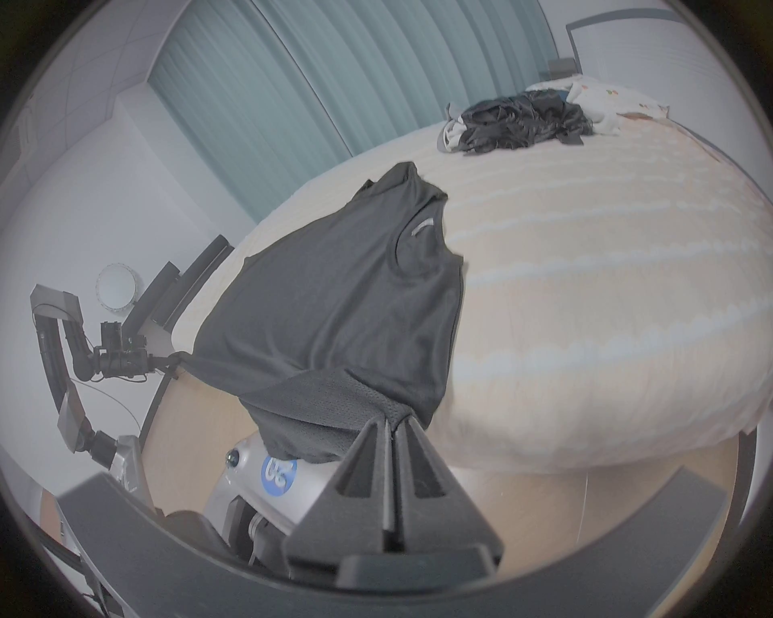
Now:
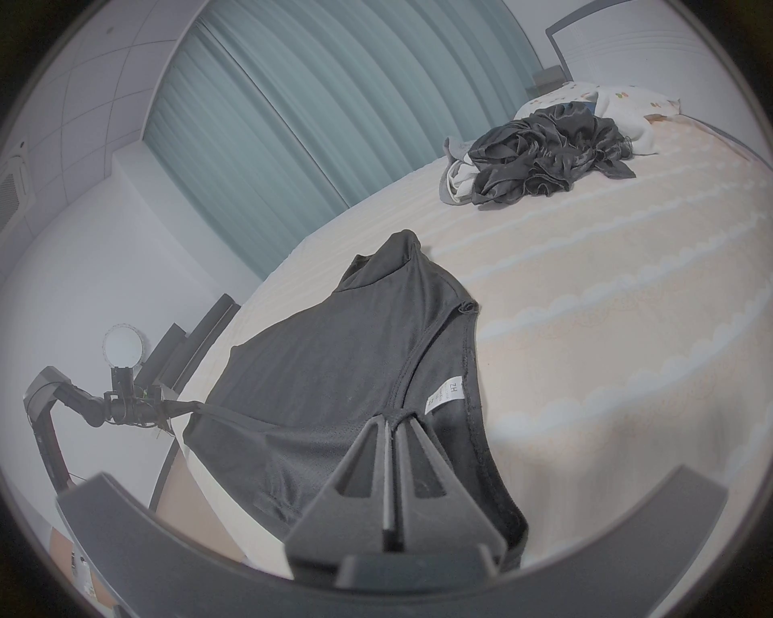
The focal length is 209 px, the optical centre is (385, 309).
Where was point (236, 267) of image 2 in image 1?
[232, 209]
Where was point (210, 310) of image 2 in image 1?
[204, 250]
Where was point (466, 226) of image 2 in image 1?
[451, 164]
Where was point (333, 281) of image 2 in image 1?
[345, 198]
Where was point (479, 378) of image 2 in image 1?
[443, 222]
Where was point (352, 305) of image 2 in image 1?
[364, 206]
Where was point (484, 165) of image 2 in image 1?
[471, 125]
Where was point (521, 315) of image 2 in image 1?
[471, 199]
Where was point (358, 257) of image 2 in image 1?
[368, 181]
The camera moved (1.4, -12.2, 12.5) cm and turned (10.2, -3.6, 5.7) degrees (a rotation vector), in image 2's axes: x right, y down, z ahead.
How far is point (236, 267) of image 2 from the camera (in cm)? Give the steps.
Same point in image 1: (232, 209)
Lens distortion: too large to triangulate
Depth by eye ≈ 212.1 cm
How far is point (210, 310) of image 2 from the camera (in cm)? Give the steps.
Same point in image 1: (204, 250)
Lens distortion: too large to triangulate
Depth by eye ≈ 183.4 cm
